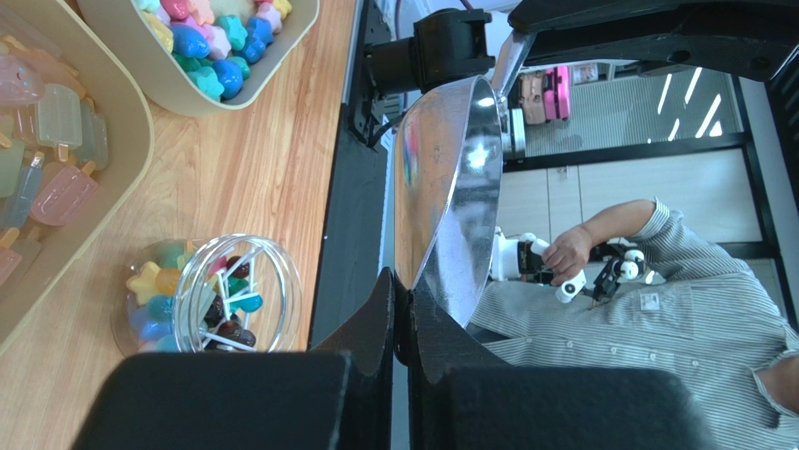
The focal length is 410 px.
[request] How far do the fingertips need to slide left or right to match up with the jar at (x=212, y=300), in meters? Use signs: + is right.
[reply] -0.107
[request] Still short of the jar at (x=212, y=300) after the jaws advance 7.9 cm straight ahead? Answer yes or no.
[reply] No.
